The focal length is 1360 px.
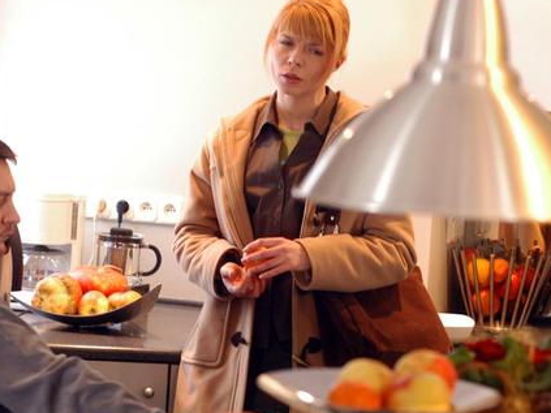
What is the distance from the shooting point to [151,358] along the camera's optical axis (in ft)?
10.3

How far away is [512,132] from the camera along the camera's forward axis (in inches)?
51.2

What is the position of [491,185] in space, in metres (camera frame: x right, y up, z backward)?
(0.20, 0.02, -1.25)

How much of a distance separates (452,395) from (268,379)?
0.70 feet

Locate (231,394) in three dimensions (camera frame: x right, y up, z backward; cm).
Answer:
(-9, -40, -290)

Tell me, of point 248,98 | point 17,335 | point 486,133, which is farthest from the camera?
point 248,98

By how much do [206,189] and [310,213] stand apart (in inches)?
11.4

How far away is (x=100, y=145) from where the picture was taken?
12.8 feet

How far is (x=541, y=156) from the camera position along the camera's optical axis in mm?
1295

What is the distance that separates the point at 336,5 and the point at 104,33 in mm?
1082

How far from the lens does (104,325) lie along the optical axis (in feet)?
11.1

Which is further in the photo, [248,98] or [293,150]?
[248,98]

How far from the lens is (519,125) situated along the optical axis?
131 cm

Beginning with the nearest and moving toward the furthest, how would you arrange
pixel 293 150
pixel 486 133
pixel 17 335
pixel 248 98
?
pixel 486 133
pixel 17 335
pixel 293 150
pixel 248 98

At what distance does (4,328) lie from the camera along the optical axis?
2233 millimetres

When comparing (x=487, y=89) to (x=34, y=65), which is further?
(x=34, y=65)

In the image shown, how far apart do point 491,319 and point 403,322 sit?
83 cm

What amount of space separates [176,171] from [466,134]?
2.60 m

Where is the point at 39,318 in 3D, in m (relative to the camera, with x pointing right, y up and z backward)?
(-0.60, -0.29, -3.46)

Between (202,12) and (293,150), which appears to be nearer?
(293,150)

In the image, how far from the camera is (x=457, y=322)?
3.53 meters

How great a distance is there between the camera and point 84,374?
226 centimetres

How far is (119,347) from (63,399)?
0.91m
